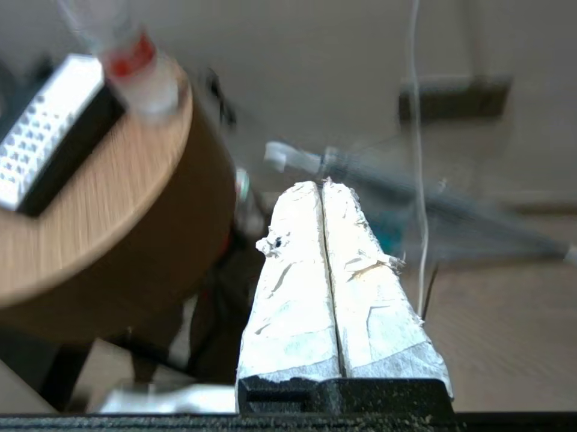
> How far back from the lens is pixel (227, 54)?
64.3 cm.
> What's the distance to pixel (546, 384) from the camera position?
74.5 cm.
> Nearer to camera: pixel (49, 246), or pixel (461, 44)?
Pixel (49, 246).
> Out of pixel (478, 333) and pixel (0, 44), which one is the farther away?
Pixel (478, 333).
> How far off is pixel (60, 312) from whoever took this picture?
42.1 cm.
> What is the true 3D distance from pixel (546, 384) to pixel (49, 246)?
88.7 cm.
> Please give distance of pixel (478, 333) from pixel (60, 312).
78.3 cm.
